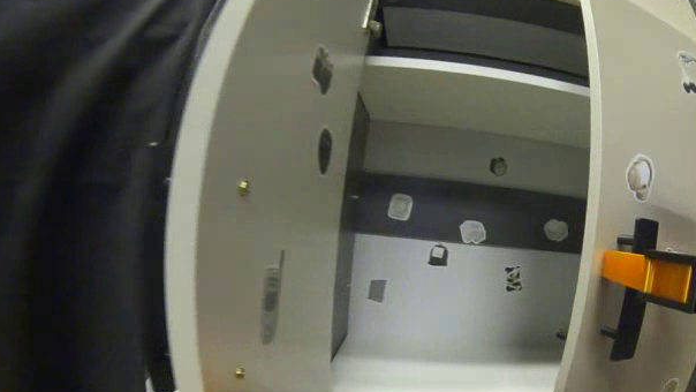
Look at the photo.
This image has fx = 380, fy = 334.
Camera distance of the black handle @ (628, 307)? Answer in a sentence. In this image, the depth of the black handle @ (628, 307) is roughly 209 mm.
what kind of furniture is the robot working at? a cabinet with its door open
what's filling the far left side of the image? black fabric, like a curtain
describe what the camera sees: An open cabinet with stickers on its inner walls and doors, and an orange and black gripper at a black handle on the right.
